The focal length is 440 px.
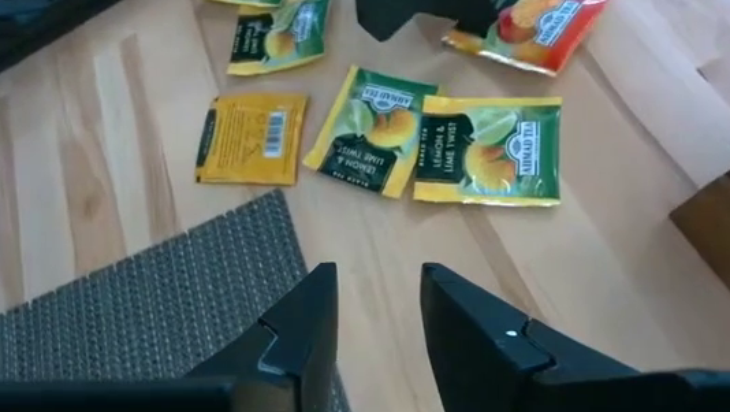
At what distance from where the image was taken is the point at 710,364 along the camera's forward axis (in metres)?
0.200

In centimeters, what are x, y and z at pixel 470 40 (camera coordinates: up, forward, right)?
(10.1, 27.6, 6.5)

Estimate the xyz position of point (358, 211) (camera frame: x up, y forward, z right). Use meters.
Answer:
(-0.003, 0.262, -0.004)

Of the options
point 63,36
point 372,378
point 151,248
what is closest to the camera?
point 372,378

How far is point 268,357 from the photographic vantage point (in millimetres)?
61

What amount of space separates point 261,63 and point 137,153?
0.113 meters

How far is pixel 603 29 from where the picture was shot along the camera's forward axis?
0.858ft

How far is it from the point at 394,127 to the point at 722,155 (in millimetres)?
167

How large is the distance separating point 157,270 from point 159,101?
0.130 m

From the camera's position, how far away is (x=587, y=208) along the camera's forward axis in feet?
0.763

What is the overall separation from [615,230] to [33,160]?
0.410 meters

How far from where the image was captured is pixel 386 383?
0.748 feet

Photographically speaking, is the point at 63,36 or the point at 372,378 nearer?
the point at 372,378

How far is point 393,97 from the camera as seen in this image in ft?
0.913

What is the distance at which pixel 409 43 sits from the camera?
0.290 m

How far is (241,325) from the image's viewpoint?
256 mm

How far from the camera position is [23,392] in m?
0.032

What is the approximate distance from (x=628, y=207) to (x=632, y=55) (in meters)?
0.089

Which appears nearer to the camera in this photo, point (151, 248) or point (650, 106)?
point (650, 106)

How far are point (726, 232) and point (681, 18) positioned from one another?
0.135m

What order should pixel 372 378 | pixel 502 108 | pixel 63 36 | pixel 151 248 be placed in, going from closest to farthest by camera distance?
1. pixel 372 378
2. pixel 502 108
3. pixel 151 248
4. pixel 63 36

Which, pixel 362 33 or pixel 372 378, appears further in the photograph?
pixel 362 33

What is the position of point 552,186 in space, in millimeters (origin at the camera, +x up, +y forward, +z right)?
(10, 238, 99)
